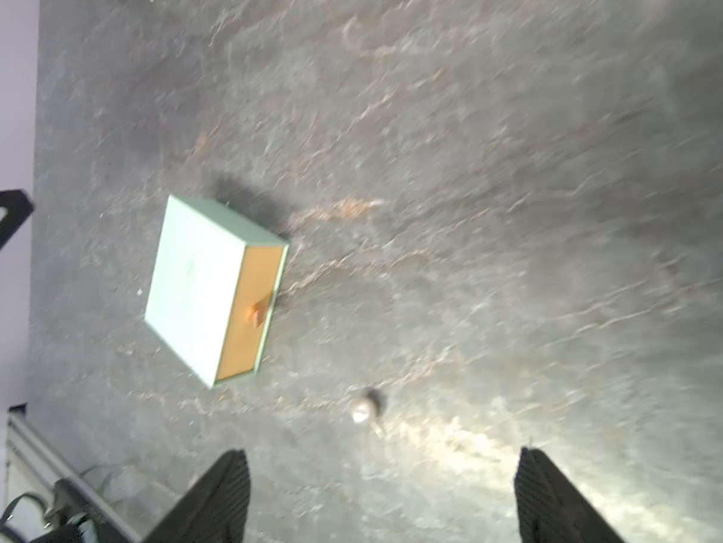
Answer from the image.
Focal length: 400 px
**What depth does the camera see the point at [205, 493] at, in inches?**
3.3 inches

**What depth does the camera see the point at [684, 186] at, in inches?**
5.5 inches

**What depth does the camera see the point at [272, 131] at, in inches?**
10.4 inches

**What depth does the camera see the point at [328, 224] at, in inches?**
9.4 inches

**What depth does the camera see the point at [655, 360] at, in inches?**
5.8 inches

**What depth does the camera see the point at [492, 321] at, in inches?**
7.2 inches

